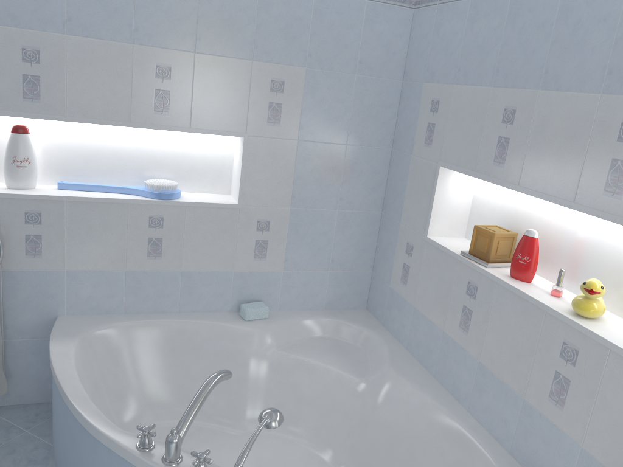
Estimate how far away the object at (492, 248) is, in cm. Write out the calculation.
Opposite edges: (460, 252), (514, 252)
Real size ~ 21.0 cm
Apparent size = 514 - 460 = 54 px
Focal length ~ 540 px
Distance from the camera = focal length * real size / apparent size = 540 * 21.0 / 54 = 210.0 cm
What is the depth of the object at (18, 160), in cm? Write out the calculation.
Opposite edges: (19, 124), (19, 189)
Real size ~ 27.7 cm
Apparent size = 189 - 124 = 65 px
Distance from the camera = focal length * real size / apparent size = 540 * 27.7 / 65 = 230.1 cm
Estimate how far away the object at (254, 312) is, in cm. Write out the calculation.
Opposite edges: (239, 312), (268, 309)
Real size ~ 14.7 cm
Apparent size = sqrt((268 - 239)**2 + (312 - 309)**2) = 29 px
Distance from the camera = focal length * real size / apparent size = 540 * 14.7 / 29 = 273.7 cm
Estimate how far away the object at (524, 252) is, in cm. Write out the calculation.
Opposite edges: (531, 228), (521, 280)
Real size ~ 19.0 cm
Apparent size = sqrt((531 - 521)**2 + (280 - 228)**2) = 53 px
Distance from the camera = focal length * real size / apparent size = 540 * 19.0 / 53 = 193.6 cm
